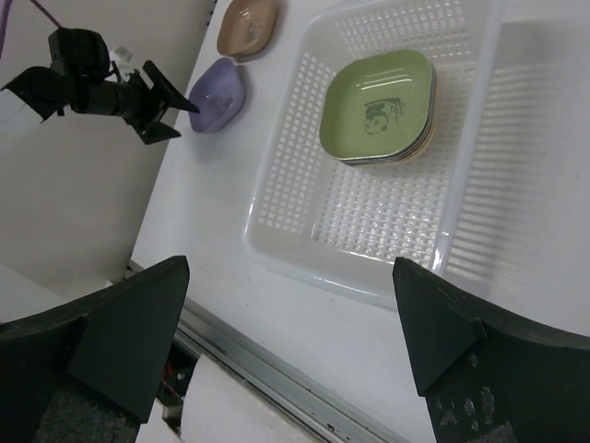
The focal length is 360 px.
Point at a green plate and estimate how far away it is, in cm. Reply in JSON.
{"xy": [378, 99], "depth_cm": 47.3}
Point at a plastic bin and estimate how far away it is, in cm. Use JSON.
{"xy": [330, 223], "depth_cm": 52.0}
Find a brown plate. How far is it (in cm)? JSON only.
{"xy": [249, 18], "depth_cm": 75.6}
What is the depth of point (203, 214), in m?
0.711
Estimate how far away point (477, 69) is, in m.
0.338
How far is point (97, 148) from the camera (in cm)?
80.1
